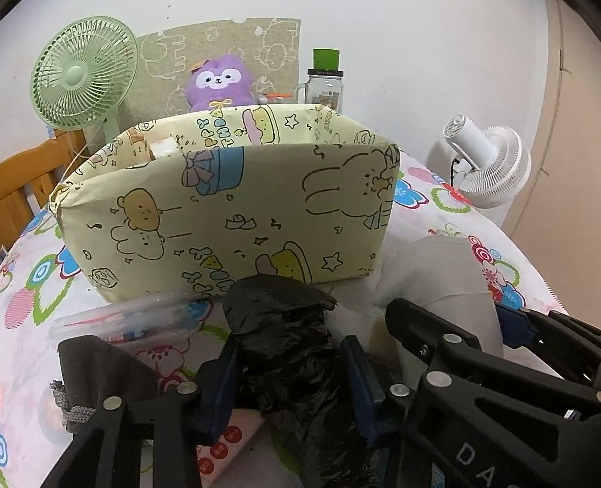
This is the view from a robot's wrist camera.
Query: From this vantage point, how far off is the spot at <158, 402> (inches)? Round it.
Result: It's roughly 2 in from the lens.
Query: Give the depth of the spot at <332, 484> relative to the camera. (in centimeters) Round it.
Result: 7 cm from the camera.
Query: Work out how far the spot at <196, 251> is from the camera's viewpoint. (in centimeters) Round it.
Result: Its depth is about 13 cm.
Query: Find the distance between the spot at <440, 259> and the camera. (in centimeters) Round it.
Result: 11 cm.
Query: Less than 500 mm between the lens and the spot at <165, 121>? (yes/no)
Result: Yes
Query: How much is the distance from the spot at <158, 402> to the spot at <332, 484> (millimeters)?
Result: Close to 76 mm.
